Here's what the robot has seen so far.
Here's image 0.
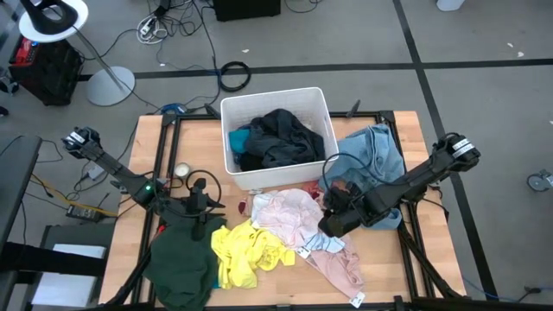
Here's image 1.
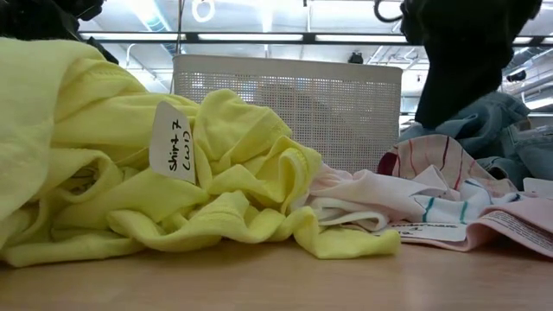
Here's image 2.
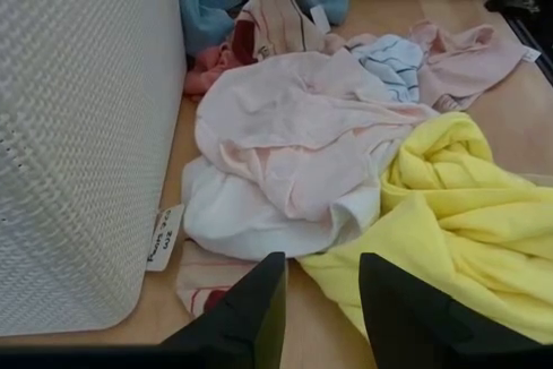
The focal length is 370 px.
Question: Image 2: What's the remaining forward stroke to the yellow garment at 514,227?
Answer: 7.5 cm.

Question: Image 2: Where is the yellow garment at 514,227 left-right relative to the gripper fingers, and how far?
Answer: 10.4 cm to the right.

